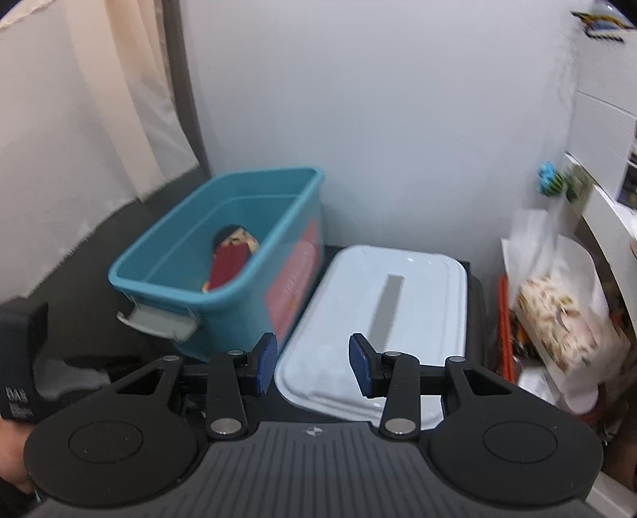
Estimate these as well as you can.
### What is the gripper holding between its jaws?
Nothing; its jaws are empty.

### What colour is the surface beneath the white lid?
Black or dark grey

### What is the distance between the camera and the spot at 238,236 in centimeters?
42.9cm

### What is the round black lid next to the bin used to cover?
The lid is white and rectangular, not round and black.

